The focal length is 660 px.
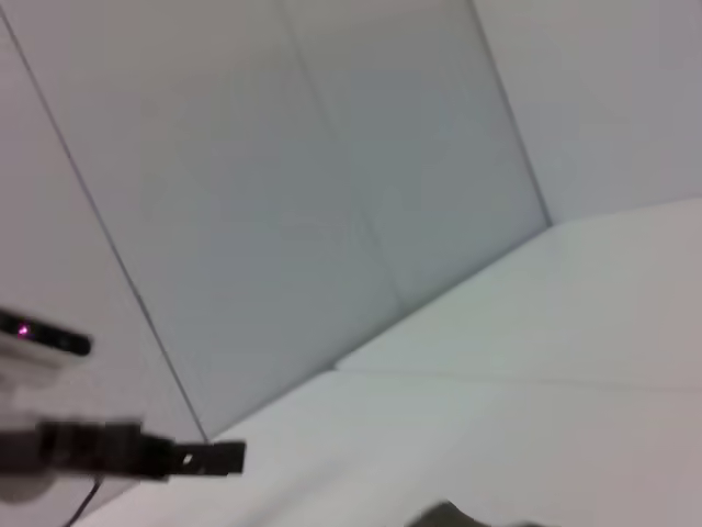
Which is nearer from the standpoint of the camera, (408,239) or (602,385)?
(602,385)

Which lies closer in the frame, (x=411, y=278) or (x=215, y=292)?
(x=215, y=292)

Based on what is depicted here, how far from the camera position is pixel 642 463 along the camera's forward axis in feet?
1.49

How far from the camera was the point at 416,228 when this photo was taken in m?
1.13

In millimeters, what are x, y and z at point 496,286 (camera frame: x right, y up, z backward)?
(222, -33, -1062)

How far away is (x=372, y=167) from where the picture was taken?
3.558ft

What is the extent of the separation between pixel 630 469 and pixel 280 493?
13.17 inches

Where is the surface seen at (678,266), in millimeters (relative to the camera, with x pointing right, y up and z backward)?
(388, -1, -811)

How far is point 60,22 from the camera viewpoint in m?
0.82

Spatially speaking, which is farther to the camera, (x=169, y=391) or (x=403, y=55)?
(x=403, y=55)

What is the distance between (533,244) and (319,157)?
1.510 feet

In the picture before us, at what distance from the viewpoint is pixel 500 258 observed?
48.77 inches

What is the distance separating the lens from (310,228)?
1.01m

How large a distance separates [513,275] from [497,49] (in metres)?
0.44

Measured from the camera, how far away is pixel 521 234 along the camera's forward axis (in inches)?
50.35

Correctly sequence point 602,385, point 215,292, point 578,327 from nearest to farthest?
point 602,385, point 578,327, point 215,292

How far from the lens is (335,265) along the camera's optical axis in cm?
103.0

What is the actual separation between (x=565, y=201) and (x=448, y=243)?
269 mm

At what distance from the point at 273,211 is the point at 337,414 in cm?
32.9

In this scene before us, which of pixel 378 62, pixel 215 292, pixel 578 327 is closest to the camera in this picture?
pixel 578 327

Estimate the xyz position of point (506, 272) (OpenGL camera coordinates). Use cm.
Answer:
(24.9, -1.3, -111.3)

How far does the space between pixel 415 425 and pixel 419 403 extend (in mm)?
54

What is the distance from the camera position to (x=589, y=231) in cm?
115.8
